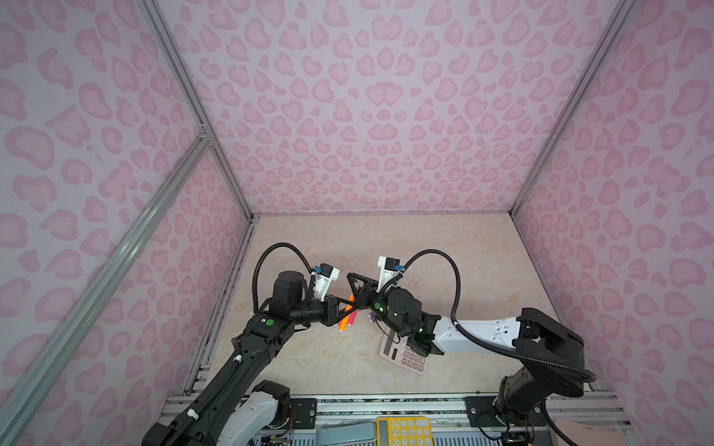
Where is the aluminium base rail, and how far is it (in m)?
(300, 410), 0.749 m
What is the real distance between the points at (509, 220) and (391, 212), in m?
0.515
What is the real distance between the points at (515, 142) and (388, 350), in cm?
85.0
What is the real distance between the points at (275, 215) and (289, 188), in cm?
16.0
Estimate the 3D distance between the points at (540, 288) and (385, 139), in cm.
77.5
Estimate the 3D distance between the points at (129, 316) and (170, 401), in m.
0.306
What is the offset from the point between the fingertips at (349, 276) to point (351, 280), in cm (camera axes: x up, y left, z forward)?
-1.0, -0.6, -0.2
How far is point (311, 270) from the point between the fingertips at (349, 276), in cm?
11.7
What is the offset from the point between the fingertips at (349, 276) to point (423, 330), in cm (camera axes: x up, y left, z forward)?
-10.2, -17.5, -13.1
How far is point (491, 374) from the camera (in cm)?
81.8
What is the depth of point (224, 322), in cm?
93.7
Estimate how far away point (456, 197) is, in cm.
121.1
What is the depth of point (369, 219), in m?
1.221
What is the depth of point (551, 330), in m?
0.471
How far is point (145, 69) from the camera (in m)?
0.710
